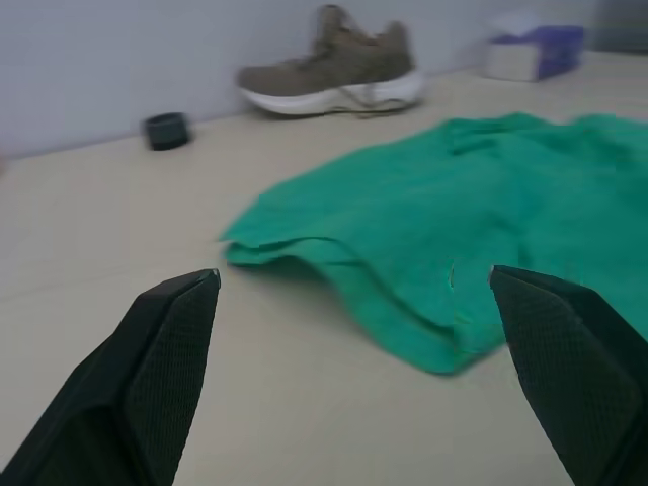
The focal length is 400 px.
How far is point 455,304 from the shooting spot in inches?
8.53

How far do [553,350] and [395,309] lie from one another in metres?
0.146

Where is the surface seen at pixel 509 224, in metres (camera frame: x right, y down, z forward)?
(0.122, -0.013, 0.263)

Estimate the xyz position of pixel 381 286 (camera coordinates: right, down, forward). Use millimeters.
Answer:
(32, 23, 224)

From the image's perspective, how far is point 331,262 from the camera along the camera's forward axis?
225mm

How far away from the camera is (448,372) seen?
0.643 ft

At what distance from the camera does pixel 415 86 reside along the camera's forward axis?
1.820 feet

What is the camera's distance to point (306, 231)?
0.246 m

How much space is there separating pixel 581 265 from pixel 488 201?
0.067m

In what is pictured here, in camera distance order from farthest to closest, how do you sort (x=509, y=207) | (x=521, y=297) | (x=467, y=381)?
1. (x=509, y=207)
2. (x=467, y=381)
3. (x=521, y=297)

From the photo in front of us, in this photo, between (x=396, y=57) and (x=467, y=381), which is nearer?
(x=467, y=381)

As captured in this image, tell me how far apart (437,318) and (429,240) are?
0.166 ft

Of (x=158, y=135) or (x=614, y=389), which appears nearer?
(x=614, y=389)

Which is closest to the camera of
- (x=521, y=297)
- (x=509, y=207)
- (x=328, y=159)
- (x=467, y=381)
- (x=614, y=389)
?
(x=614, y=389)

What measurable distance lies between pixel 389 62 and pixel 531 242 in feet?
1.248

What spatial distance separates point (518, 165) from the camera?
12.98 inches

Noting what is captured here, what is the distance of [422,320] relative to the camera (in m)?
0.216

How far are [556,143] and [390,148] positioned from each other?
0.522 ft

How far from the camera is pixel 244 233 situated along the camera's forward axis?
0.921ft

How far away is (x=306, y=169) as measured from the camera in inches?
16.67

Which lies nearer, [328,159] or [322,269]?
[322,269]

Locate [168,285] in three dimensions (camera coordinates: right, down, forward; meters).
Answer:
(-0.033, 0.009, 0.085)

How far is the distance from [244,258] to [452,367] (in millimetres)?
148
